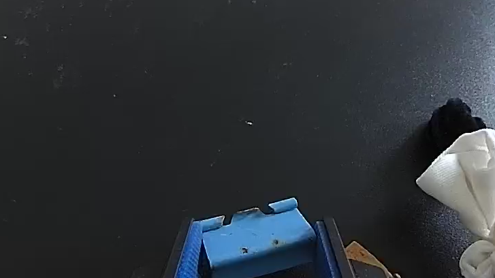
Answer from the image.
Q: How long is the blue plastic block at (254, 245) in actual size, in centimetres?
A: 3.1 cm, roughly.
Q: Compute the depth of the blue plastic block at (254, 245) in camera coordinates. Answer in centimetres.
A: Around 11.4 cm.
